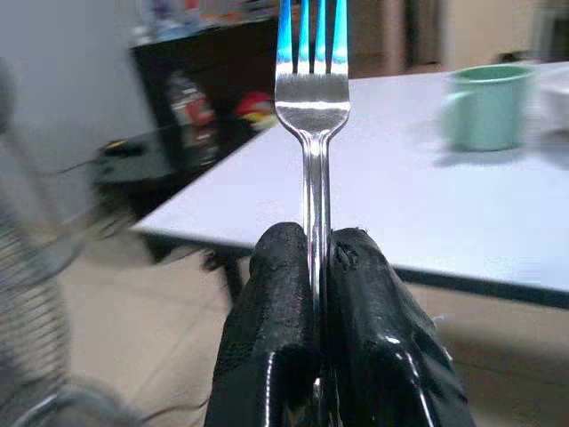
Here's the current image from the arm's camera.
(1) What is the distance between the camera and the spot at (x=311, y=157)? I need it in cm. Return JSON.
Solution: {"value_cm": 11.0}
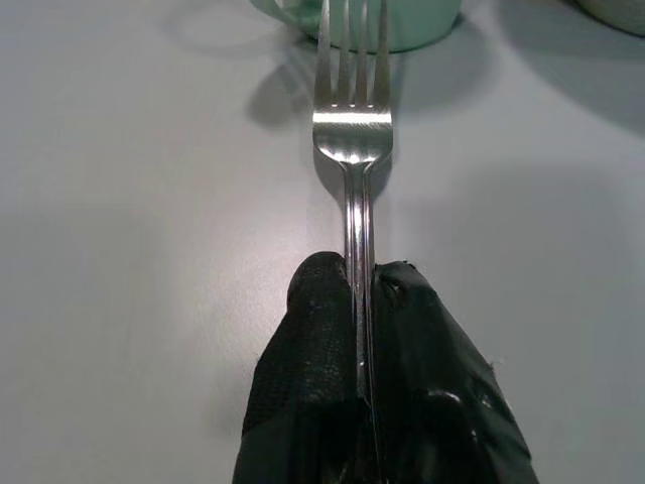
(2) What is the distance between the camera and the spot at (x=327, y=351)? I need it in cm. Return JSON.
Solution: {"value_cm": 6.6}
